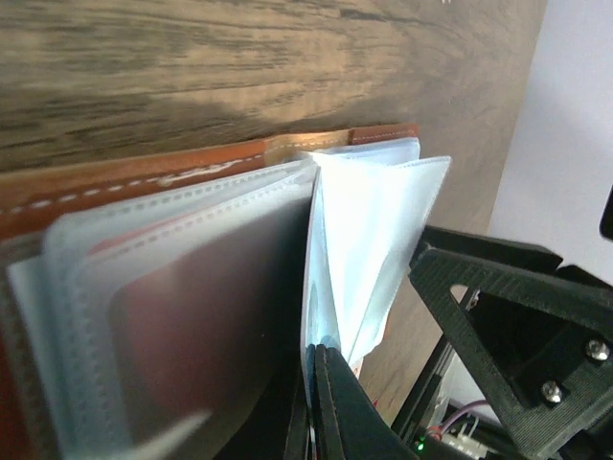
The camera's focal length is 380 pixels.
what depth is the surface at 232,321 at
Answer in a sentence.
It's about 8.4 cm away.

If I drew a straight line from the surface at 98,285 to the surface at 507,356, how long would it be? Tell me briefly.
Estimated: 14.3 cm.

Estimate how far the surface at 493,189 lies from the surface at 473,46 in the physical scene. Tell me briefly.
Approximately 27.3 cm.

